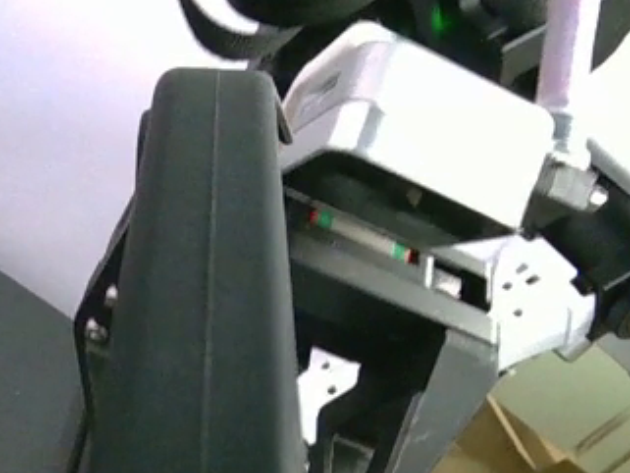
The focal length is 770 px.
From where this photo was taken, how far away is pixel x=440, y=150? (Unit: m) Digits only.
0.145

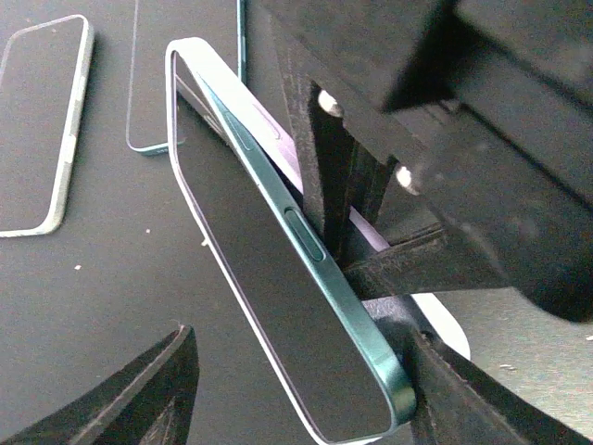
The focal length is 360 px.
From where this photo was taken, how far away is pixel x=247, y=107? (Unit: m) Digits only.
0.111

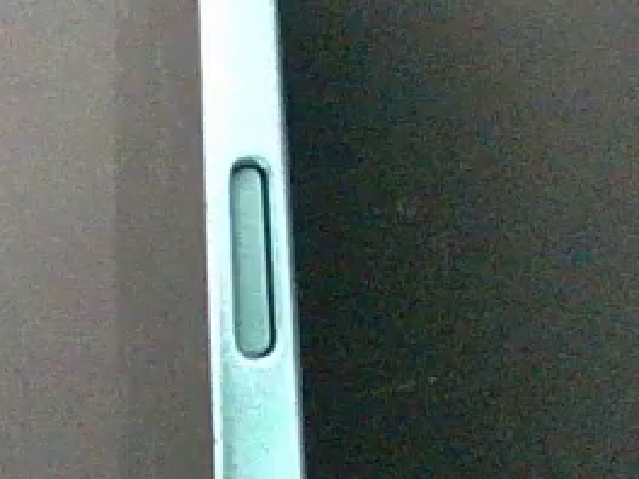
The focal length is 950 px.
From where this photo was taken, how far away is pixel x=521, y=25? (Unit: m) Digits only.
0.135

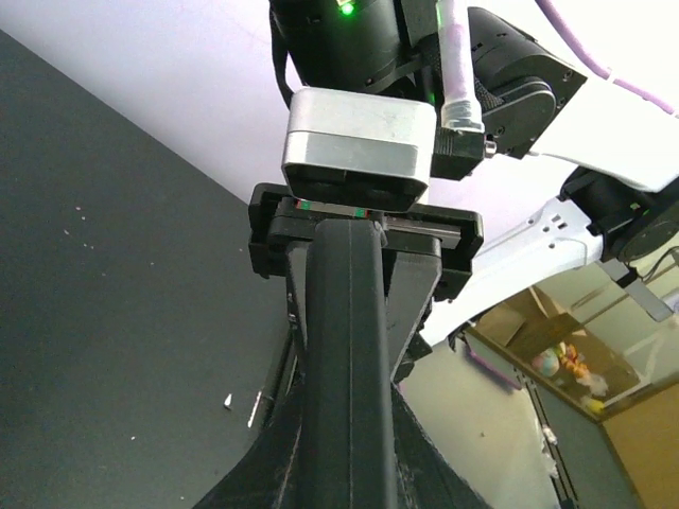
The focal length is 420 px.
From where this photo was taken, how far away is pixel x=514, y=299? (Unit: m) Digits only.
2.889

